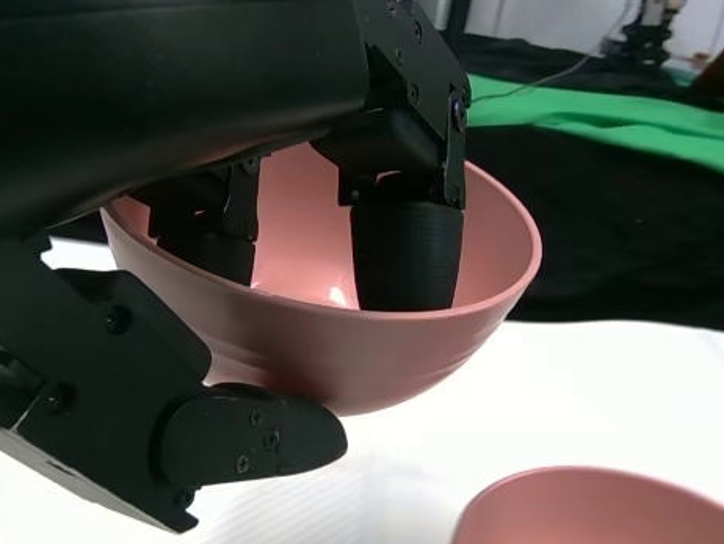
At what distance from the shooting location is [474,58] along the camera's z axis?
40.02 inches

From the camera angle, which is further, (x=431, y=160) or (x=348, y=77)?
(x=431, y=160)

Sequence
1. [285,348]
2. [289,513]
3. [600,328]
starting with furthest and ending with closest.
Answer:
[600,328] → [289,513] → [285,348]

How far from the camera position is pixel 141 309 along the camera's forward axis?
88mm

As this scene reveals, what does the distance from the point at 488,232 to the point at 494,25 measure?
177.2 cm

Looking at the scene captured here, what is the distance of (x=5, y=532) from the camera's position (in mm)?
258

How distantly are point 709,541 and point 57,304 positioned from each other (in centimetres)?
24.7

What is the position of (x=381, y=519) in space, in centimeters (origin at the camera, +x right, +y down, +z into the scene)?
(0.9, 11.8, 29.6)

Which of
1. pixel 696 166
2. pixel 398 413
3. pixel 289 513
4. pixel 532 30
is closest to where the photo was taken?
pixel 289 513

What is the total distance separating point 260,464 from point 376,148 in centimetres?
6.3

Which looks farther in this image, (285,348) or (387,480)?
(387,480)

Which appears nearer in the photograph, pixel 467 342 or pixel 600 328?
pixel 467 342

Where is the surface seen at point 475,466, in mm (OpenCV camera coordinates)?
(62, 106, 337)

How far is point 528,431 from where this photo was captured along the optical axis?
37.0 centimetres

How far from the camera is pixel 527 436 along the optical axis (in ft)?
1.203

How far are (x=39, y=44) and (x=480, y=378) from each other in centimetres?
38.6

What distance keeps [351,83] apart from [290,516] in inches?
9.77

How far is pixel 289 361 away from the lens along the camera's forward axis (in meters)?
0.126

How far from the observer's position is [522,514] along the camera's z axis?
24.2cm

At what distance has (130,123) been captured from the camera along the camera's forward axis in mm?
62

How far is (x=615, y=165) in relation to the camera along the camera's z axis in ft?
2.494

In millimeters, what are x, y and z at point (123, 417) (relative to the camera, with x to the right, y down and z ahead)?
(-33, 20, 85)

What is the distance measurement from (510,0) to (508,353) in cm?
158.2
